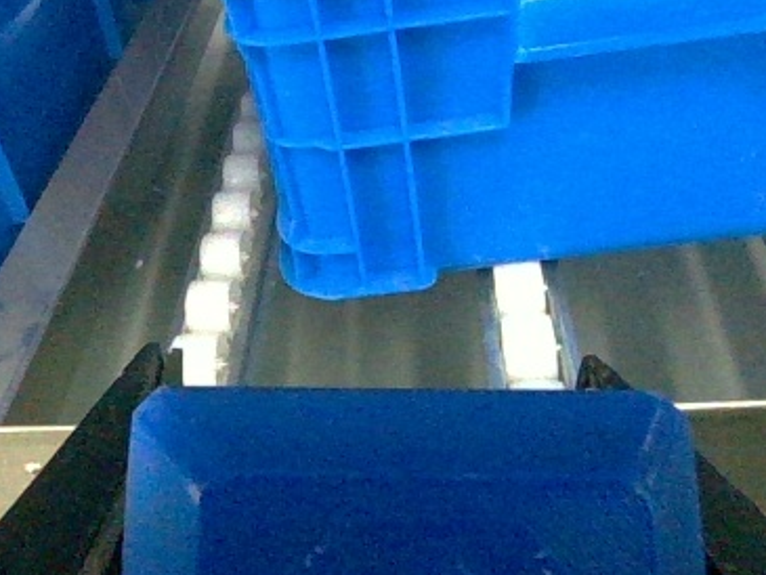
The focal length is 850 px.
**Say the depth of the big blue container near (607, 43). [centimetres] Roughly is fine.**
29

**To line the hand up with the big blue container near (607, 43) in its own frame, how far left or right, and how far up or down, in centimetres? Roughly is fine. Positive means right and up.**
(9, -4)

